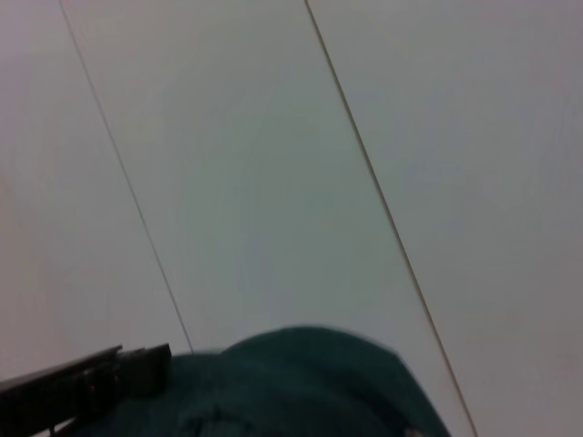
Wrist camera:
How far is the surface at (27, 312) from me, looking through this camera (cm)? 107.1 cm
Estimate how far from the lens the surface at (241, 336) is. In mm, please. 703 mm
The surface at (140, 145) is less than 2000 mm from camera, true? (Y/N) Y
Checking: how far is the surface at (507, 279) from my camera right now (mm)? 471 mm
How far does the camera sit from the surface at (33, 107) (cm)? 89.0 cm
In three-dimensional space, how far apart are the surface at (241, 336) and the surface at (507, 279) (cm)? 35.5 cm
